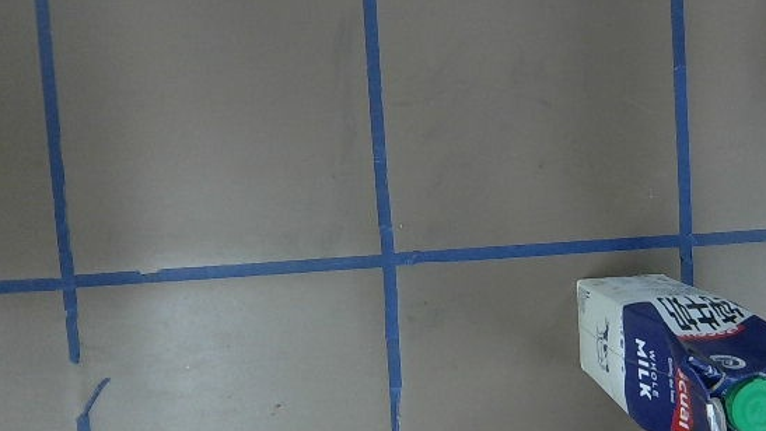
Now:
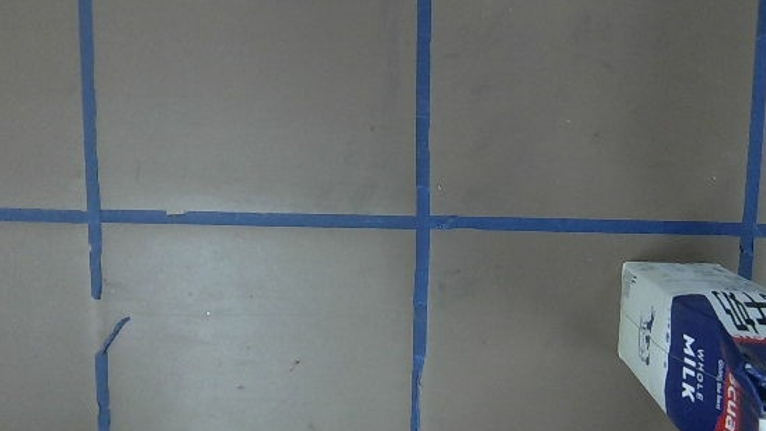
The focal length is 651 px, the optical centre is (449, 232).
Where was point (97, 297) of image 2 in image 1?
[75, 361]
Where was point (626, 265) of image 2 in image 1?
[580, 282]
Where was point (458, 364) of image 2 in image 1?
[433, 391]
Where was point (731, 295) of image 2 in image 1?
[674, 300]
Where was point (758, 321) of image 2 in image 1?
[699, 320]
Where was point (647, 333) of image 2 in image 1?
[604, 343]
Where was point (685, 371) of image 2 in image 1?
[640, 372]
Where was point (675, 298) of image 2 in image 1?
[625, 307]
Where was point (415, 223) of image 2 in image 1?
[381, 261]
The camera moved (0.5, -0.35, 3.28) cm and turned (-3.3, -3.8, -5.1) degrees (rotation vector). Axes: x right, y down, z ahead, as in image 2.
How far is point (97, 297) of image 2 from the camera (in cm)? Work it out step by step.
Match in image 1: (75, 361)
Lens distortion: small
Without the rotation = (75, 361) rotated by (3.3, 3.8, 5.1) degrees = (125, 288)
Parallax in x = 125 - 97 = 28 px
Pixels from centre = 125 - 449 = -324 px
Depth = (focal length * move right - pixels from centre * move ahead) / parallax = (651 * 0.5 - (-324) * 3.28) / 28 = (325.5 - (-1062.72)) / 28 = 1388.22 / 28 = 49.6 cm
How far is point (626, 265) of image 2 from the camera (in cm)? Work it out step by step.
Match in image 1: (580, 282)
Lens distortion: small
Without the rotation = (580, 282) rotated by (3.3, 3.8, 5.1) degrees = (622, 258)
Parallax in y = 258 - 265 = -7 px, too small to triangulate
Depth by eye: about 47.6 cm
